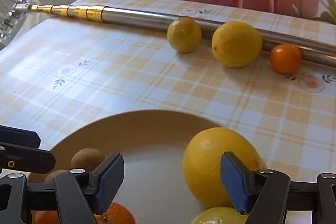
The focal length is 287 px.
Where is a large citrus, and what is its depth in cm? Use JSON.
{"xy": [212, 164], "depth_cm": 18.0}
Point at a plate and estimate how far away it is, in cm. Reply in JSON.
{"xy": [155, 130], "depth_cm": 25.8}
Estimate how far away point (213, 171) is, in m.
0.177
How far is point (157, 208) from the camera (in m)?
0.209
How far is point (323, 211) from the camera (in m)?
0.064
